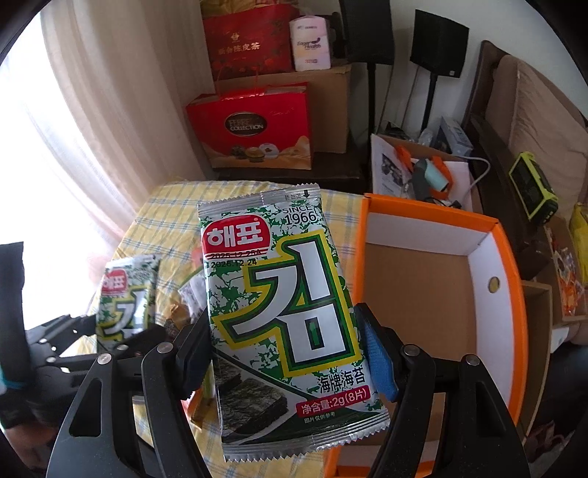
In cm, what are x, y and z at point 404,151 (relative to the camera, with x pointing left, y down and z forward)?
(-31.9, -25.5, 52.7)

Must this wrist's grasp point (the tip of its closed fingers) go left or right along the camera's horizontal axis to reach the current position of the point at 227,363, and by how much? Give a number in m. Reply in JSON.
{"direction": "left", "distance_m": 0.027}

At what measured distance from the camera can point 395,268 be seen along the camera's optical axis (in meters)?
0.239

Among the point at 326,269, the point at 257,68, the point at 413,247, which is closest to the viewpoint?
the point at 326,269

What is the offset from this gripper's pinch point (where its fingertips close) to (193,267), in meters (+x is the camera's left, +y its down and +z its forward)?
(0.123, -0.006, 0.146)

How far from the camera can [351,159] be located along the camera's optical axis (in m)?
0.620

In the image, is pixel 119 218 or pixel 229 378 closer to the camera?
pixel 229 378

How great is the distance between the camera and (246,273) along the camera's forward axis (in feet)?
0.355

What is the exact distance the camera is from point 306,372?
0.276 ft

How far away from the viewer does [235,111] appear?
1.578 ft

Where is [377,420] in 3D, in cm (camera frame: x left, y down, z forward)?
(-3.9, 7.7, 7.1)

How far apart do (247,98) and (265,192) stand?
1.466ft

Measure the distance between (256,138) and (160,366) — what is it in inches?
22.93

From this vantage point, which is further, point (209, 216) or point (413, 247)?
point (413, 247)

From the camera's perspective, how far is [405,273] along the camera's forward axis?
234 millimetres

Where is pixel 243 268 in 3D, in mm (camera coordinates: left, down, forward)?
(22, 12, 109)

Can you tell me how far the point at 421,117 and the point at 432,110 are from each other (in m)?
0.077

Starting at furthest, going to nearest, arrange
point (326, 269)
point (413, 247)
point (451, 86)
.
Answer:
point (451, 86) → point (413, 247) → point (326, 269)

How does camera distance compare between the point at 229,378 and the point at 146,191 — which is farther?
the point at 146,191

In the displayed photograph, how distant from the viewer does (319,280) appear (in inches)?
4.17

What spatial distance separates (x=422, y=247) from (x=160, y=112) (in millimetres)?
531

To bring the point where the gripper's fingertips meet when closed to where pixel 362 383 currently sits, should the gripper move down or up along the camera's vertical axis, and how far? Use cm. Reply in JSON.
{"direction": "down", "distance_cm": 2.3}

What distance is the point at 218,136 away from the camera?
0.558m

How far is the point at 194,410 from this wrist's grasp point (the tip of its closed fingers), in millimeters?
155

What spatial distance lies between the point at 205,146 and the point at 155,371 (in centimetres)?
66.0

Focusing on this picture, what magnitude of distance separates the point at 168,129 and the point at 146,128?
58 millimetres

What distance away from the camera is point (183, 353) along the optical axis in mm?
71
